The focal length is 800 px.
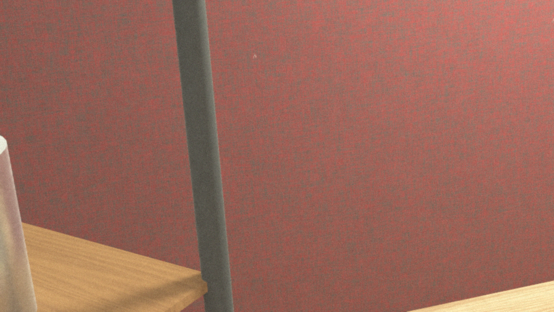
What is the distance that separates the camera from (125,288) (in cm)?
41.4

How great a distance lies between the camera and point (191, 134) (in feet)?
1.276

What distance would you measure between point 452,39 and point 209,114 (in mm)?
562

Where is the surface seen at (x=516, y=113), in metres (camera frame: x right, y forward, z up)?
(0.281, 0.941, 0.050)

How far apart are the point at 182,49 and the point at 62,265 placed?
0.151 metres

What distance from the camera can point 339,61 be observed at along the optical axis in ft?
2.821

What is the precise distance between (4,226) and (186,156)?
0.484 m

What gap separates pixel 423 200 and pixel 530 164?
5.65 inches

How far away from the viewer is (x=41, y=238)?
1.579 feet

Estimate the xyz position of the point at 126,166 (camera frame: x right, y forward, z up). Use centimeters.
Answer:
(-15.6, 83.1, -1.1)

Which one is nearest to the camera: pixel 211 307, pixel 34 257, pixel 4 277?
pixel 4 277

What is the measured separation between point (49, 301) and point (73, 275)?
0.091 feet

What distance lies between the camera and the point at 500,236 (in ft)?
3.245

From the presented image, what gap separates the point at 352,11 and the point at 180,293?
0.509 meters

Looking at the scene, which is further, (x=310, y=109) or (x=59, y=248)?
(x=310, y=109)

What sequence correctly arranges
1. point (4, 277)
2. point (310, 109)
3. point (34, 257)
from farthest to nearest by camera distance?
point (310, 109) → point (34, 257) → point (4, 277)

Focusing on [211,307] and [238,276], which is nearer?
[211,307]

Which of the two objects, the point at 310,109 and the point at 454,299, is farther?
the point at 454,299

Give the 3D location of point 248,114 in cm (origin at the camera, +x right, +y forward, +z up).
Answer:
(-3.0, 85.0, 4.4)

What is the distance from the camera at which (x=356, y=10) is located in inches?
33.36

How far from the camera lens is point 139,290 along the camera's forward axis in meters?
0.412

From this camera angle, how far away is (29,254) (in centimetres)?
46.0

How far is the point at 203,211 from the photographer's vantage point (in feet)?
1.317
